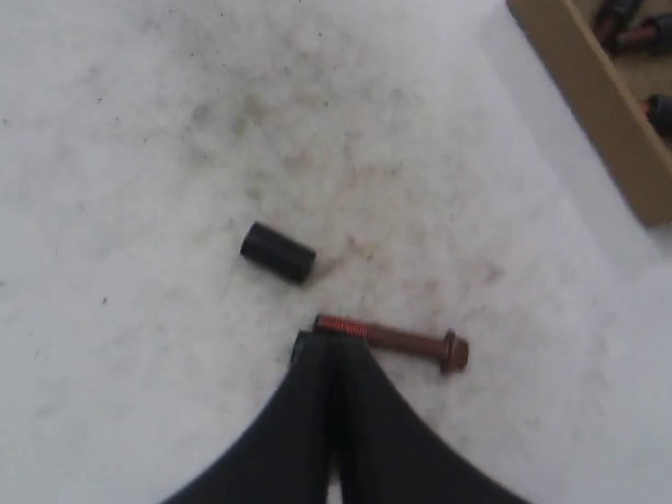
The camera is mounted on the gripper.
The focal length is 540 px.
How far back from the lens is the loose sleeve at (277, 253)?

25 centimetres

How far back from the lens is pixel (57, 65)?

27 centimetres

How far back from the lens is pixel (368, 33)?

30 centimetres

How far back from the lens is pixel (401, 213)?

28 centimetres

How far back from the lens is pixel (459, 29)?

31 centimetres

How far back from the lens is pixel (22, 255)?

25 centimetres

